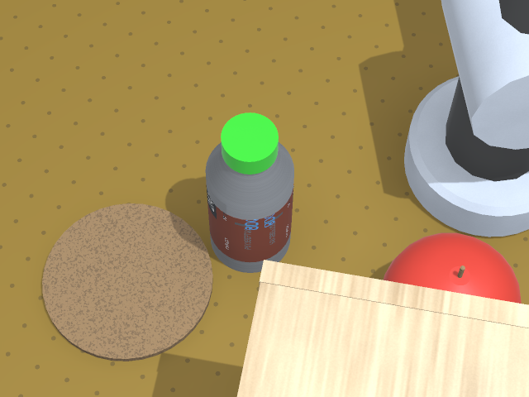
What's the z-distance of pixel (230, 365) from the camera?
1) 2466 millimeters
2) 1287 millimeters
3) 4724 millimeters
4) 672 millimeters
4
How long would a straight line from the coaster at (127, 282) to pixel (521, 209) be?
1) 70 millimeters
2) 129 millimeters
3) 235 millimeters
3
Range to the coaster at (127, 282)?
1) 1595 millimeters
2) 1050 millimeters
3) 692 millimeters
4) 2421 millimeters
3
Distance, pixel (265, 348) to the bottle at (250, 193)?
1) 276 millimeters
2) 936 millimeters
3) 150 millimeters
4) 508 millimeters
3
distance from pixel (230, 365) to pixel (276, 386)?
1) 275 millimeters
2) 389 millimeters
3) 549 millimeters
4) 195 millimeters
4
camera to the bottle at (250, 193) distance pls
1) 379 millimeters
2) 623 millimeters
2
Which one is closer up, pixel (521, 209) or pixel (276, 386)?
1) pixel (521, 209)
2) pixel (276, 386)
2
I want to know how far pixel (251, 380) is from the camera.
1) 481 millimeters
2) 270 millimeters
1
